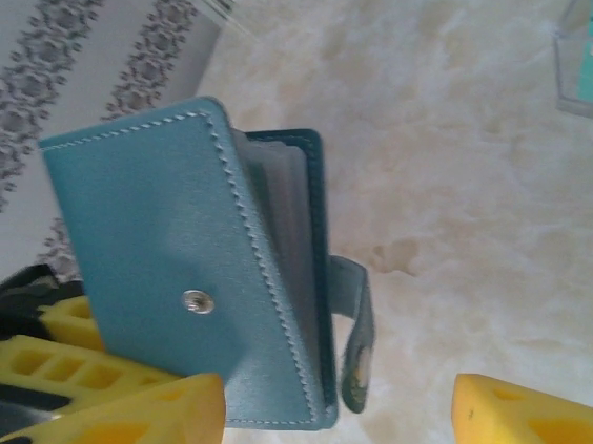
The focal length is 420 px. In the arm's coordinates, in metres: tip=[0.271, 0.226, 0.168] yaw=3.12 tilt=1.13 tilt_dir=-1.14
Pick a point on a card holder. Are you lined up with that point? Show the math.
Card holder: pixel (190, 259)
Where the gripper would land, going straight down: (559, 428)
Offset right in the image ≈ -0.031 m
Offset up in the image ≈ 0.034 m
Image right, in the arm's axes = (cos(yaw), sin(yaw)) = (cos(3.12), sin(3.12)) = (-1.000, 0.022)
Image up, in the arm's axes = (-sin(yaw), cos(yaw)) = (-0.022, -1.000)
Move = offset right · image right + offset up · image up = -0.031 · (-1.000, 0.022) + 0.034 · (-0.022, -1.000) = (0.030, -0.035) m
Target = tip + move = (0.271, 0.226) + (0.030, -0.035) = (0.301, 0.191) m
Length of the move = √(0.030² + (-0.035)²) = 0.046 m
Lined up (within 0.02 m)? 0.046 ≥ 0.02, so no
